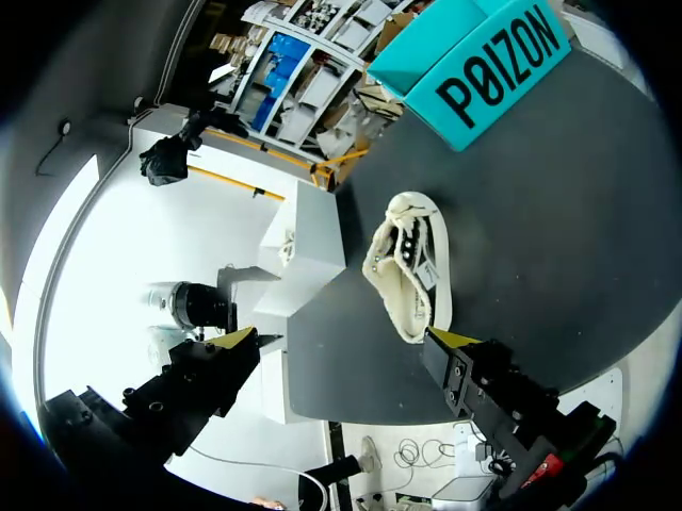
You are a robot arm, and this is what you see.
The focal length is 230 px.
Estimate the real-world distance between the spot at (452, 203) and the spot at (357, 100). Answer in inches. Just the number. 83
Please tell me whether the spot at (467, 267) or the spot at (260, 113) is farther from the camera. spot at (260, 113)
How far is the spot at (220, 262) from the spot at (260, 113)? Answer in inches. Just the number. 61
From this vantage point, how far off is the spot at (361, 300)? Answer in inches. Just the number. 19
